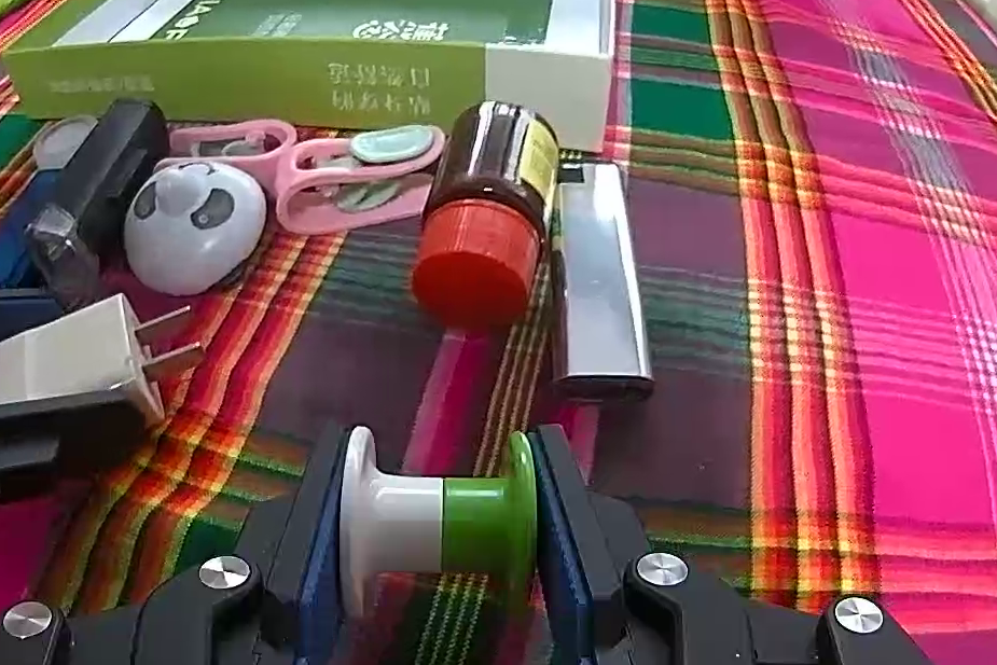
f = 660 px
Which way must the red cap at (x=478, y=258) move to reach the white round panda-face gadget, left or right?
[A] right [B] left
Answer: B
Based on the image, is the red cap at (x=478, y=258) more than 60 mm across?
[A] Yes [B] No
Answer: B
